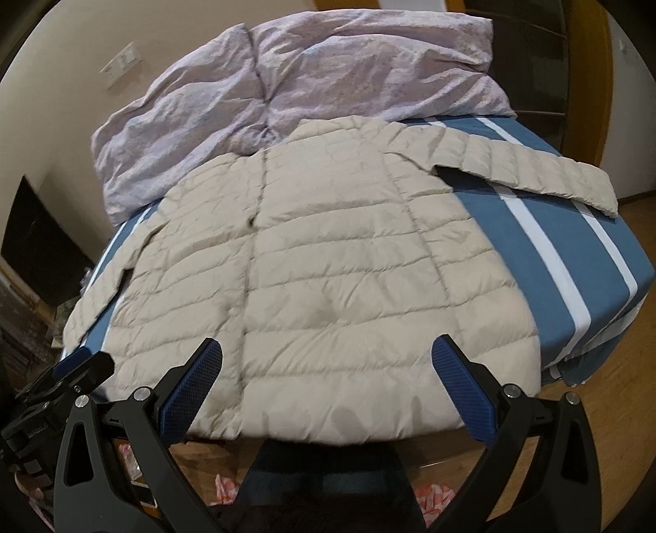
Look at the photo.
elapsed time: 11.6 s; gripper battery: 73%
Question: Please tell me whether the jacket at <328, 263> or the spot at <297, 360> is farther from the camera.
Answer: the jacket at <328, 263>

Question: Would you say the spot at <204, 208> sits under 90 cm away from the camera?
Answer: yes

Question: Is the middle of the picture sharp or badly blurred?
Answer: Fairly sharp

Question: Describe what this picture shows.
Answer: A cream quilted jacket is spread out on a bed with a blue and white striped sheet, with black gripper jaws with blue pads in the foreground.

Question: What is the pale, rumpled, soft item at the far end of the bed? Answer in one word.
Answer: Pillow

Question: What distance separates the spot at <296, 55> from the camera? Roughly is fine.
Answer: about 40 cm

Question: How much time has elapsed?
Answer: The elapsed time is 11.6 s.

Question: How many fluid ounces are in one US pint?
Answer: 16 fluid ounces

